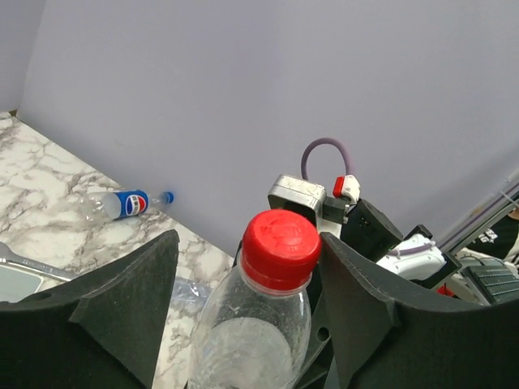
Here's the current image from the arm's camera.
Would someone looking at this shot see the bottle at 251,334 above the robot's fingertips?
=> No.
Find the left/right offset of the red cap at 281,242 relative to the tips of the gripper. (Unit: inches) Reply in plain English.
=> For the fingers to line up with the red cap at 281,242, the hand should shift 0.6 inches to the right.
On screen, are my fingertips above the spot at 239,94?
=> No.
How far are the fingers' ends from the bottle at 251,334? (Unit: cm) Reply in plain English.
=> Measured from the fingertips, the bottle at 251,334 is 4.2 centimetres away.
